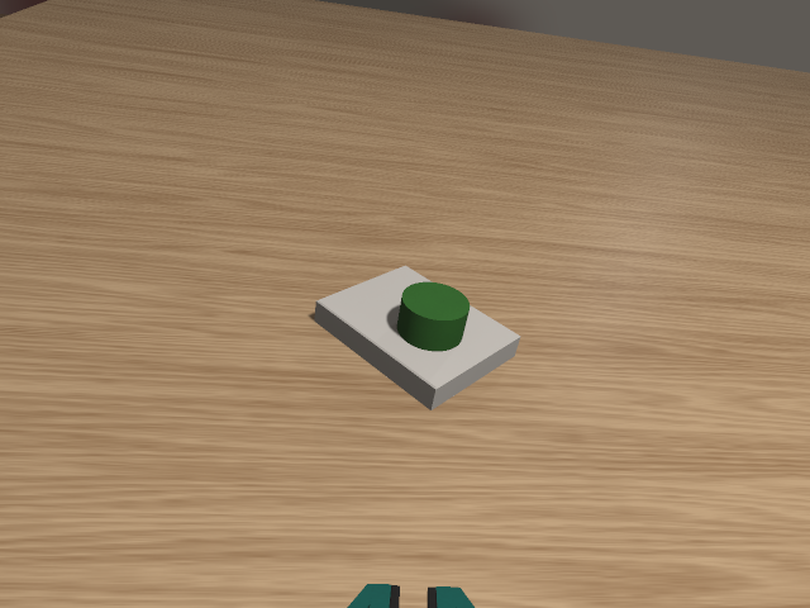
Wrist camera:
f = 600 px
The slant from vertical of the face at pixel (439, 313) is 89 deg.
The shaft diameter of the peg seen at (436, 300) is 2.5 centimeters.
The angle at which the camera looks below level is 33 deg.
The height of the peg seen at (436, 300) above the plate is 1.3 centimeters.
